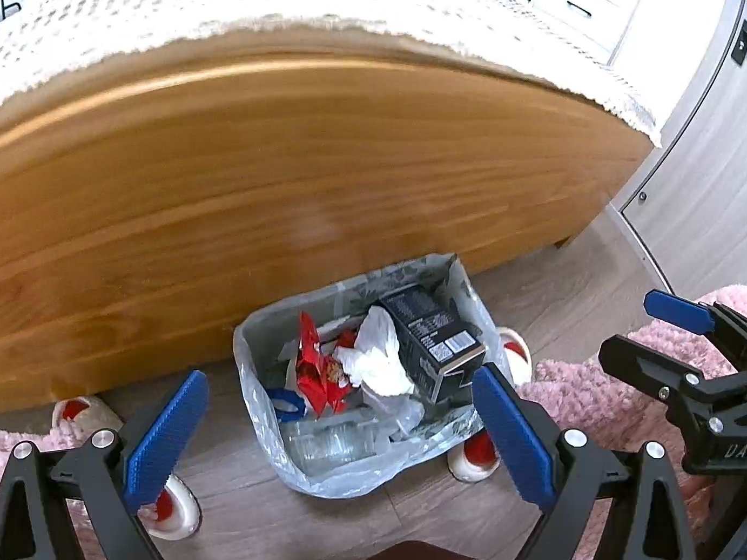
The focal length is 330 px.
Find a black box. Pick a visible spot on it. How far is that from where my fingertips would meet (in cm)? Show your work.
Where the fingertips would meet: at (337, 363), depth ≈ 13.1 cm
Black box: at (440, 355), depth ≈ 31.0 cm
Ahead = object depth − fingertip depth = 31.0 − 13.1 = 17.9 cm
Right of the fingertips ≈ 10.1 cm
Down from the fingertips ≈ 4.3 cm
Distance = √(ahead² + right² + down²) = √(17.9² + 10.1² + 4.3²) = 21.0 cm
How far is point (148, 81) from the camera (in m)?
0.12
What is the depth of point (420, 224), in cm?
30.7
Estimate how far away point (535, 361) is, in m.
0.54
